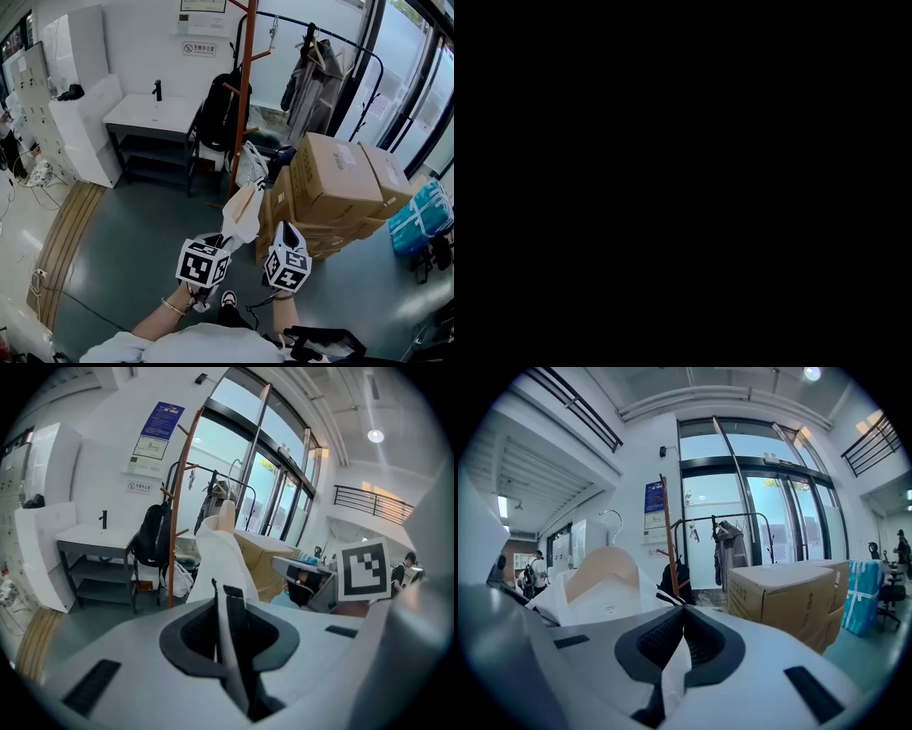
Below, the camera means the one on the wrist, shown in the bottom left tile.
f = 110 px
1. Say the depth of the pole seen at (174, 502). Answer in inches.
20.5 inches
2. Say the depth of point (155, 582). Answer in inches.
45.4 inches
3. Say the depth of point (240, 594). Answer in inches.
3.6 inches
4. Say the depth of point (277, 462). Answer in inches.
67.7 inches
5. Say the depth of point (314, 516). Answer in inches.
112.6 inches
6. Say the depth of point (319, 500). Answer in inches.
105.2 inches
